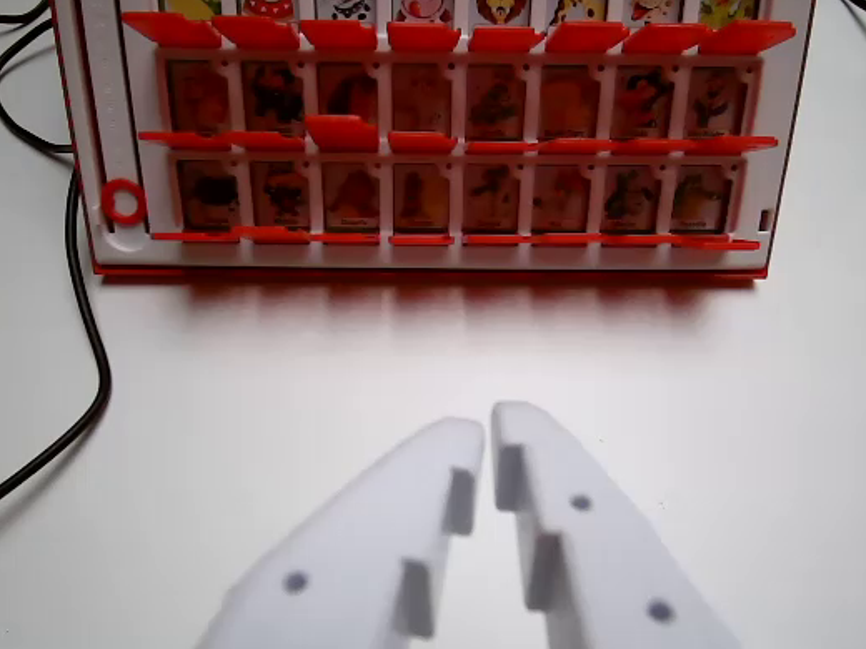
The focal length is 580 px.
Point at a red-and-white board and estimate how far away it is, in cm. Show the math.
Position in the image: (437, 258)
Endpoints: (70, 130), (793, 130)
Span in the image = 793 - 70 = 723 px
Physical span ~ 30.6 cm
Distance from the camera = focal length * physical span / span in the image = 580 * 30.6 / 723 = 24.5 cm
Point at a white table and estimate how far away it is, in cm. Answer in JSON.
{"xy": [821, 366], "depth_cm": 25.5}
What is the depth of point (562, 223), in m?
0.27
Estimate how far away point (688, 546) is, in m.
0.21
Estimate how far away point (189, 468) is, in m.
0.23
